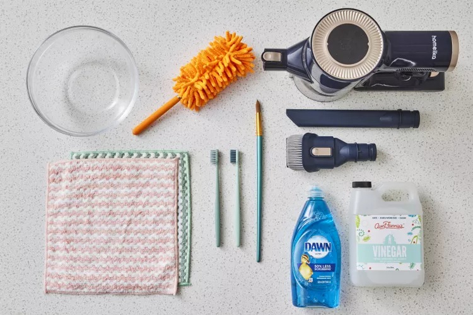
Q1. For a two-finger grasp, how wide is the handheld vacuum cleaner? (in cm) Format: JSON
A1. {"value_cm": 13}

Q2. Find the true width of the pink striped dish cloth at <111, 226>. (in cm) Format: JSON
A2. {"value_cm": 27}

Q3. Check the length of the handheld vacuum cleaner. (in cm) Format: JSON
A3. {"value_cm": 33}

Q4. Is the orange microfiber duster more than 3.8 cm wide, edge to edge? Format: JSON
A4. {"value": true}

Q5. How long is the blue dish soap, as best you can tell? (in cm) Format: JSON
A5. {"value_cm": 22}

